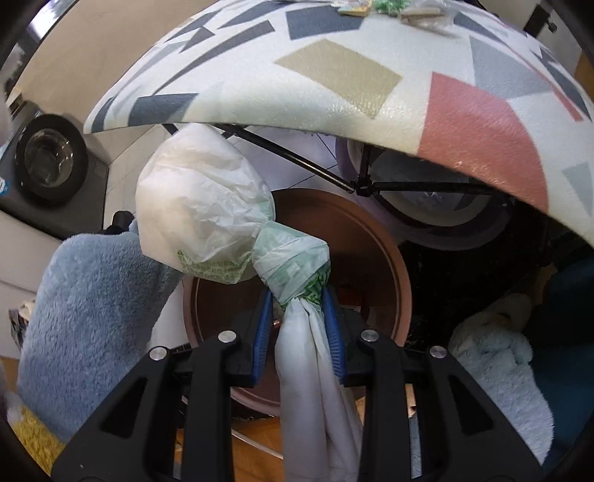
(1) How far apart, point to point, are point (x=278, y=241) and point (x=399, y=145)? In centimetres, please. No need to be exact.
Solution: 8
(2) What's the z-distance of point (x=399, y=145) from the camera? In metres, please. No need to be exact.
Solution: 0.09
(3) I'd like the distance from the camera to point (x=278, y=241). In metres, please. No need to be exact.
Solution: 0.11
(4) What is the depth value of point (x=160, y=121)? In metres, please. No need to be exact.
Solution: 0.15
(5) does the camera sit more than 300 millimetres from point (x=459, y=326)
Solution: Yep
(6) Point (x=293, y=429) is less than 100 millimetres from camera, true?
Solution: Yep
